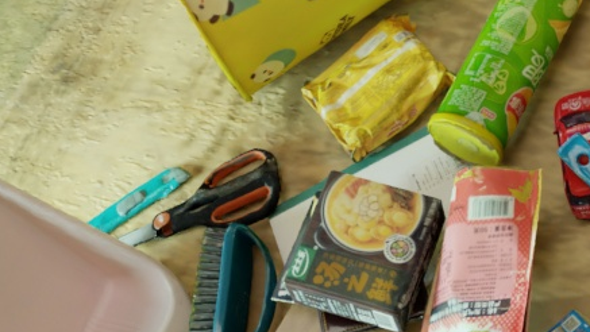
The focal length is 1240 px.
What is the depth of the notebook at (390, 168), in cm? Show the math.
Edge pixels: (282, 258), (463, 162)
Real size ~ 18.4 cm
Size in pixels = sqrt((463 - 282)**2 + (258 - 162)**2) = 205 px
Depth = focal length * real size / size in pixels = 1240 * 18.4 / 205 = 111.3 cm
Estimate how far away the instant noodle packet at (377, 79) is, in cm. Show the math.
Edge pixels: (329, 129), (428, 48)
Real size ~ 12.0 cm
Size in pixels = sqrt((428 - 329)**2 + (129 - 48)**2) = 128 px
Depth = focal length * real size / size in pixels = 1240 * 12.0 / 128 = 116.2 cm
